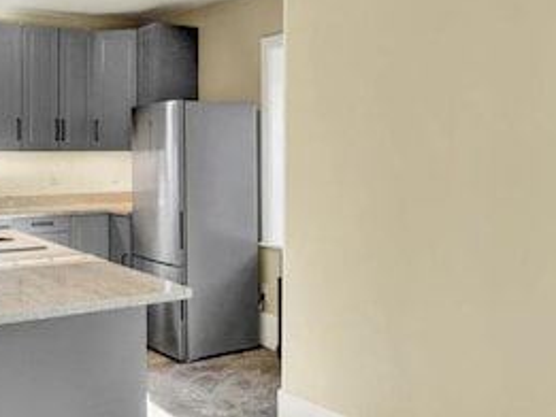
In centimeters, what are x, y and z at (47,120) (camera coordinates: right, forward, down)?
(-178, 541, -68)

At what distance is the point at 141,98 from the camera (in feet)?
18.2

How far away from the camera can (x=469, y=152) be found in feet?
8.40

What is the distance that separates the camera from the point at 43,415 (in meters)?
2.29

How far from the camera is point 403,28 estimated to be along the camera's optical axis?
9.11 feet

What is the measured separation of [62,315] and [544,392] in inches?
60.6

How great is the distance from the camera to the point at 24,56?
527cm

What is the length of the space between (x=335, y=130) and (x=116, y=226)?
269 cm

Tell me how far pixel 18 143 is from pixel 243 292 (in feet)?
6.75

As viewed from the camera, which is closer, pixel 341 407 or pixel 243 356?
pixel 341 407

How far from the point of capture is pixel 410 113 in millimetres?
2775

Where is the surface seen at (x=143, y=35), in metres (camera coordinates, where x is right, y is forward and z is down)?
(-1.06, 5.50, -1.36)

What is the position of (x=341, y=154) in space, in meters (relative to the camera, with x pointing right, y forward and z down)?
(0.27, 3.11, -0.24)

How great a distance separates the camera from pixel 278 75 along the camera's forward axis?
4.84m

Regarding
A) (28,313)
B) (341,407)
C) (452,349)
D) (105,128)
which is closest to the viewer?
(28,313)

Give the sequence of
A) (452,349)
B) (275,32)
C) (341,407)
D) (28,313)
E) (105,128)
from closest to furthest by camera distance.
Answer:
(28,313), (452,349), (341,407), (275,32), (105,128)

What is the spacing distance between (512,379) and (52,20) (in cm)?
469

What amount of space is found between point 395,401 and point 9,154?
393 cm

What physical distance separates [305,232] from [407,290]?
2.17 feet

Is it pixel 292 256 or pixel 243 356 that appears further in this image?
pixel 243 356

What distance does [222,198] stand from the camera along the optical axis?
479cm

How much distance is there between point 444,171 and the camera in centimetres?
266

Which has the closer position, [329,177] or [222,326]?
[329,177]
